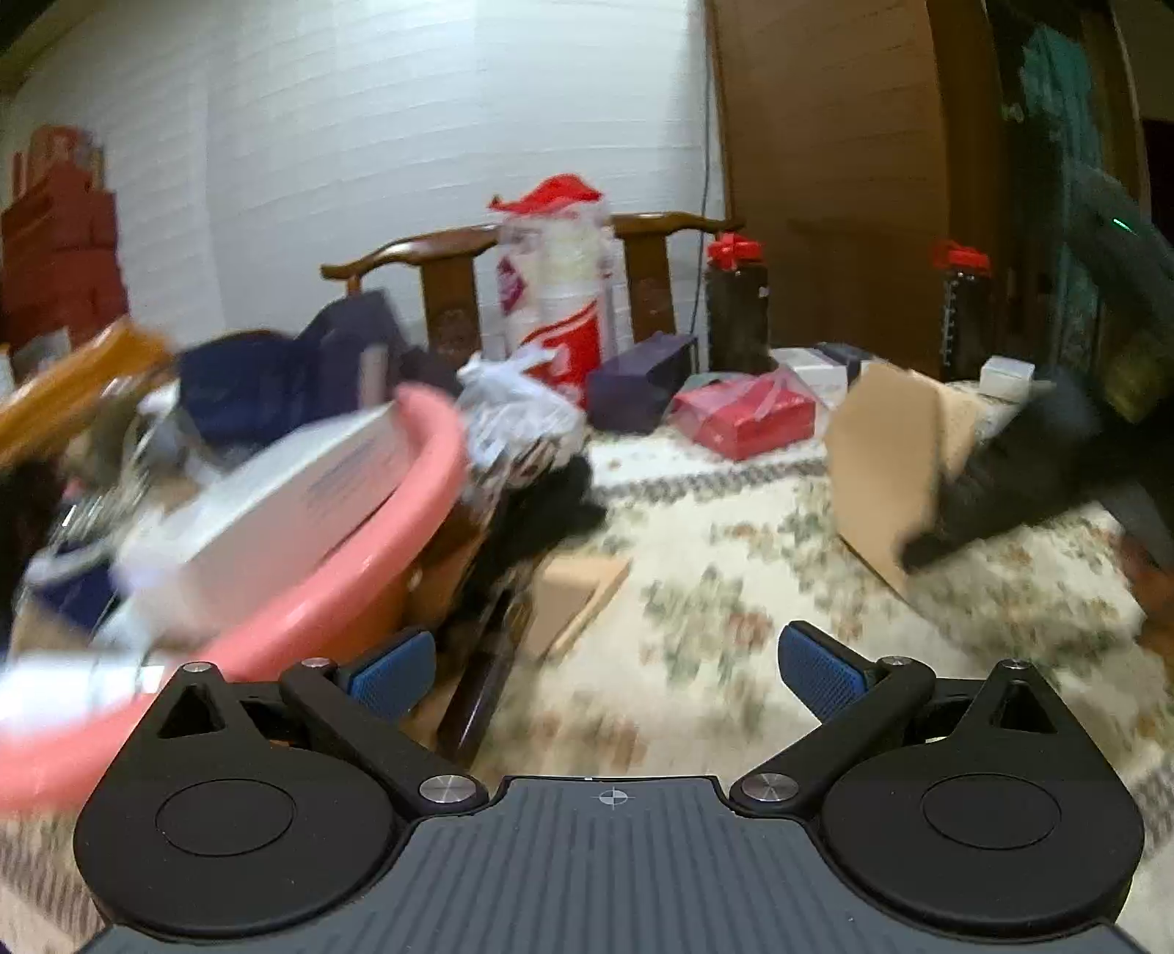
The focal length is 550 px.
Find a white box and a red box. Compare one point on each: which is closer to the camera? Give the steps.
White box: pixel (197, 571), depth ≈ 11.0 cm
Red box: pixel (739, 419), depth ≈ 40.5 cm
Depths: 11.0 < 40.5
Closer to the camera: white box
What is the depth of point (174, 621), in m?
0.113
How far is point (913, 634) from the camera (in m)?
0.229
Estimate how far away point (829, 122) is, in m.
0.852
